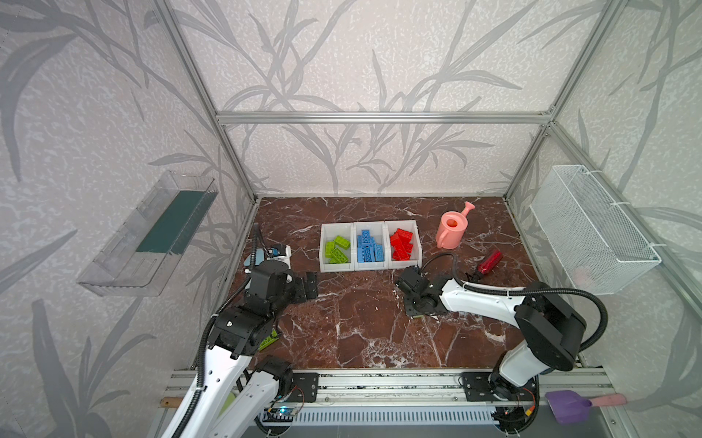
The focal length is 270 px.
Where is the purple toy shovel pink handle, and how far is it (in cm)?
(568, 407), 71.5 cm
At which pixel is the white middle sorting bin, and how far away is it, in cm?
(375, 229), 106.3 cm
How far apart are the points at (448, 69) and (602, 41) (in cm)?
42.1
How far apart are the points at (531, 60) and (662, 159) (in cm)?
45.3
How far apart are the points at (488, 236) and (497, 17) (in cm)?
73.1
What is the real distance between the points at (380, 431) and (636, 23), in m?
1.235
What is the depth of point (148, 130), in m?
0.698
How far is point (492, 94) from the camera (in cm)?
92.3
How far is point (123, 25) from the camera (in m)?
0.625
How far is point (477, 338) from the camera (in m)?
0.840
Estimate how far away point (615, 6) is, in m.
0.707
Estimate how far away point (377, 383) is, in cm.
76.5
